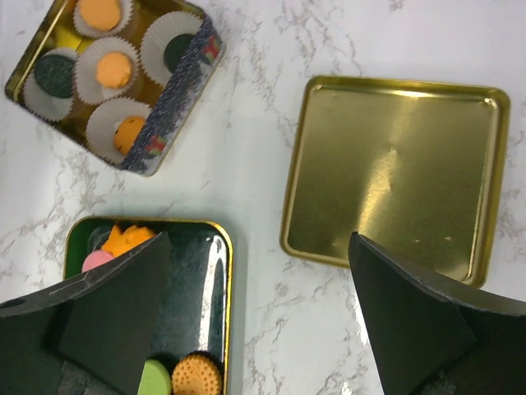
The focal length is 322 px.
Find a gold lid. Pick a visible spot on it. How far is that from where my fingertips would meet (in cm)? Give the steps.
Where the fingertips would meet: at (257, 243), depth ~ 14.9 cm
Gold lid: at (394, 182), depth ~ 29.1 cm
Ahead = object depth - fingertip depth = 29.1 - 14.9 = 14.2 cm
Right of the fingertips ~ 12.3 cm
Down from the fingertips ~ -3.5 cm
Straight-line distance = sqrt(ahead**2 + right**2 + down**2) = sqrt(14.2**2 + 12.3**2 + (-3.5)**2) = 19.1 cm
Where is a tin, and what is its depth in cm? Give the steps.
Pixel: (183, 99)
Edge pixels: (43, 21), (193, 108)
Apparent size = sqrt((193 - 43)**2 + (108 - 21)**2) = 173 px
Real size ~ 18.0 cm
Distance = focal length * real size / apparent size = 322 * 18.0 / 173 = 33.5 cm
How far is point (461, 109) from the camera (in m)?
0.285
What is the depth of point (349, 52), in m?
0.315
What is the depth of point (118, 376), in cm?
9.7
